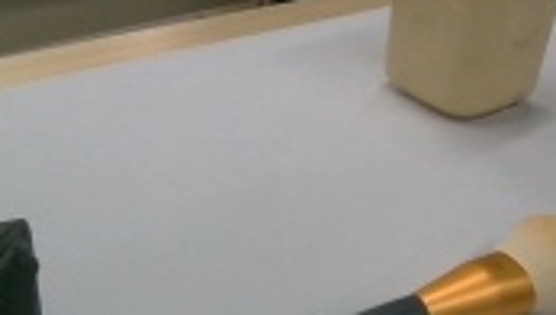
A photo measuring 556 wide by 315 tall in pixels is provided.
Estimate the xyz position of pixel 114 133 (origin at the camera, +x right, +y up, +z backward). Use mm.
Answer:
(-91, 13, -392)

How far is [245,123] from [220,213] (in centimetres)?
9.6

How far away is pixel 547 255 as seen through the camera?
0.270 metres

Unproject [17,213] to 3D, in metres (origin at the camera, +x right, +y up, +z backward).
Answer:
(-0.118, -0.026, -0.319)

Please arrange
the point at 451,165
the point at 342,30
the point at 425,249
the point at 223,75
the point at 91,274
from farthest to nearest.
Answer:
the point at 342,30 → the point at 223,75 → the point at 451,165 → the point at 425,249 → the point at 91,274

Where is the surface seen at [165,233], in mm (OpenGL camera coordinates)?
(-50, -34, -313)

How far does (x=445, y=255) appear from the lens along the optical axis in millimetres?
310

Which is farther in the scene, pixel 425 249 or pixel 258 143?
pixel 258 143

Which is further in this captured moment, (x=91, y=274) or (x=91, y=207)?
(x=91, y=207)

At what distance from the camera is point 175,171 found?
359 millimetres

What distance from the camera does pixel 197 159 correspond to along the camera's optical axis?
371 millimetres

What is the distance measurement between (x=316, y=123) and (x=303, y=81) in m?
0.061

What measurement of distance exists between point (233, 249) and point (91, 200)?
7.5cm

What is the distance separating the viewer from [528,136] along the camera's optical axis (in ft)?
1.380

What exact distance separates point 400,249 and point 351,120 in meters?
0.128

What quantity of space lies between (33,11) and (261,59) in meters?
1.216

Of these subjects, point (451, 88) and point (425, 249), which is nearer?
point (425, 249)

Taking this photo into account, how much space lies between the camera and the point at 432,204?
1.138 ft

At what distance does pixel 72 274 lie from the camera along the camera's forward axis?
0.932 ft

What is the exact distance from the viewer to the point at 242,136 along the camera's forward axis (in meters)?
0.396

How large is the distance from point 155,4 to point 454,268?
158.6 cm

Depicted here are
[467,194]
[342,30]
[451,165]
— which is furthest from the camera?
[342,30]

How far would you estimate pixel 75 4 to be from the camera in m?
1.626
